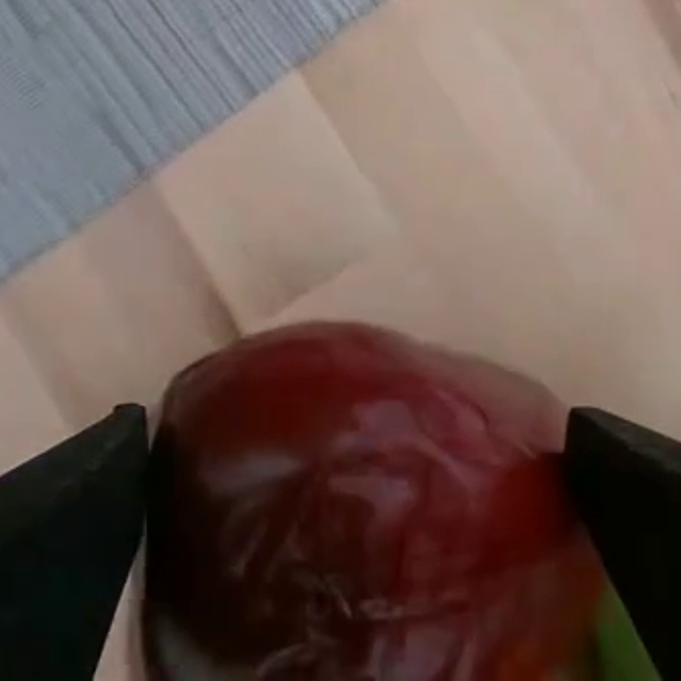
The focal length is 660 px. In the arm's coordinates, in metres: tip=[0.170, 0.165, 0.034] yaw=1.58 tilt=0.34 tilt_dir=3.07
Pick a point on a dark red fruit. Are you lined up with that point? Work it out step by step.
Dark red fruit: pixel (359, 498)
Spot straight below the gripper: (371, 429)
Gap right in the picture ≈ -0.004 m
Gap up in the picture ≈ -0.005 m
Picture right, in the arm's axes = (cos(yaw), sin(yaw)) = (cos(1.58), sin(1.58)) = (-0.009, 1.000)
Picture up, in the arm's axes = (-sin(yaw), cos(yaw)) = (-1.000, -0.009)
Move = gap right × picture right + gap up × picture up = -0.004 × (-0.009, 1.000) + (-0.005) × (-1.000, -0.009) = (0.005, -0.004) m
New position = tip + move = (0.170, 0.165) + (0.005, -0.004) = (0.175, 0.161) m
Distance to move = √(0.005² + (-0.004)²) = 0.006 m
Lined up (within 0.02 m)? 0.006 < 0.02, so yes
